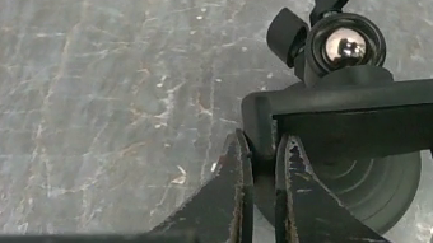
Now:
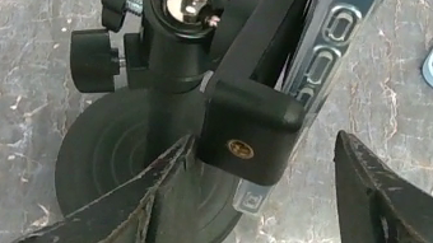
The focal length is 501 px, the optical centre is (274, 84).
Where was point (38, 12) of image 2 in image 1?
[179, 3]
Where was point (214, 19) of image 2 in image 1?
moved
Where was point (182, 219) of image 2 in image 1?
on the gripper
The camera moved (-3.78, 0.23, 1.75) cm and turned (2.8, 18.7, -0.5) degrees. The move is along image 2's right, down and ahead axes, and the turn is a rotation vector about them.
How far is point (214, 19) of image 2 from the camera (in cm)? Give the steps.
Same point in image 1: it moved, so can't triangulate
Depth ≈ 15.1 cm
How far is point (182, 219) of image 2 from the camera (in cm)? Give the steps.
Same point in image 1: it moves with the camera, so can't triangulate
Depth ≈ 11.9 cm
